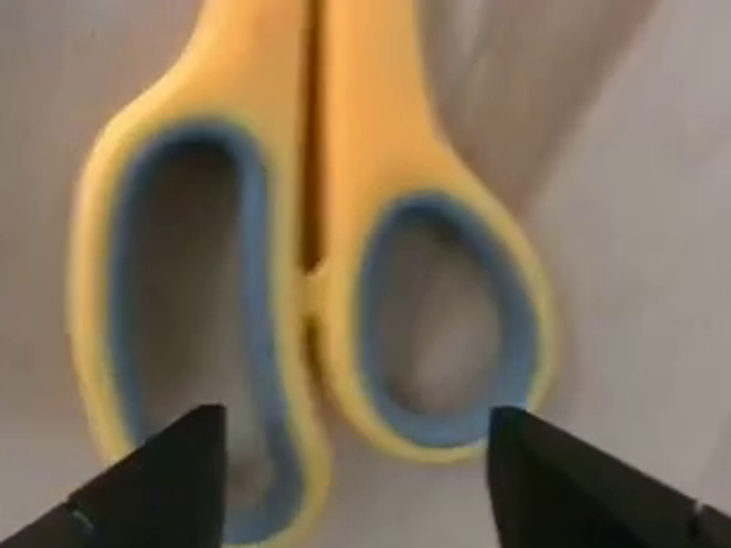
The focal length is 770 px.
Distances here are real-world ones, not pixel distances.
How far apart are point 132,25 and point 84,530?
7.1 centimetres

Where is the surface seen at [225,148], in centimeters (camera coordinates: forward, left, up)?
(11.1, 2.0, 1.8)

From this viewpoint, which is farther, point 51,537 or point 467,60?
point 467,60

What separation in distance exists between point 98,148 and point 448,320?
0.209ft

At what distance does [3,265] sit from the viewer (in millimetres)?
108

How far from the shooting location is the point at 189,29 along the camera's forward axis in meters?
0.11

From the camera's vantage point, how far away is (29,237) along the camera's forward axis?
0.11 meters

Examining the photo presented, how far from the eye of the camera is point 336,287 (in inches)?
4.58

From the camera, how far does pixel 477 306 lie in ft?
0.44

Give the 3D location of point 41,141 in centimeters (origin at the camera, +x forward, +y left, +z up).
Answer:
(10.7, 4.6, 1.9)

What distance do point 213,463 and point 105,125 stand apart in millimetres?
51

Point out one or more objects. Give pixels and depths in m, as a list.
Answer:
- yellow-handled scissors [310, 282]: 0.118 m

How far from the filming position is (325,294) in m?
0.12

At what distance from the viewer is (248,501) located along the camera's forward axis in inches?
4.95

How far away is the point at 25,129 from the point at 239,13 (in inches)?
1.34

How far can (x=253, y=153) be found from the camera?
0.357 ft

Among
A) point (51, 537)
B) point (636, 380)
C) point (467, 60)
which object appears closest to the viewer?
point (51, 537)

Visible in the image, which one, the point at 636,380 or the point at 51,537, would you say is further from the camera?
the point at 636,380
